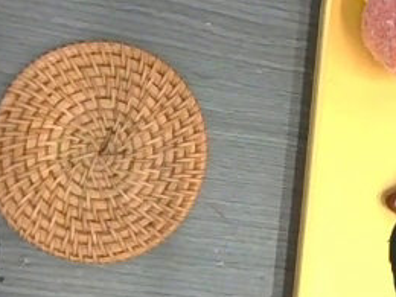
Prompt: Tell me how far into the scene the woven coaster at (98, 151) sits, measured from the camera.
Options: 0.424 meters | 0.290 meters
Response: 0.290 meters

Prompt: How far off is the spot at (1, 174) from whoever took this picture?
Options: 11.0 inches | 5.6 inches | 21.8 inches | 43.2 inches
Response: 11.0 inches

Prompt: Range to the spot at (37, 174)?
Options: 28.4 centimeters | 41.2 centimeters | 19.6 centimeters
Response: 28.4 centimeters

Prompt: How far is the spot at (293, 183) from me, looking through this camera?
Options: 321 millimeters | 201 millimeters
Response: 321 millimeters

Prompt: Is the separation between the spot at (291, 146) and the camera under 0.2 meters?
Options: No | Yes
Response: No

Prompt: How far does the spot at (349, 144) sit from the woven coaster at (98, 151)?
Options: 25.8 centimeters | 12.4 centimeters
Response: 12.4 centimeters

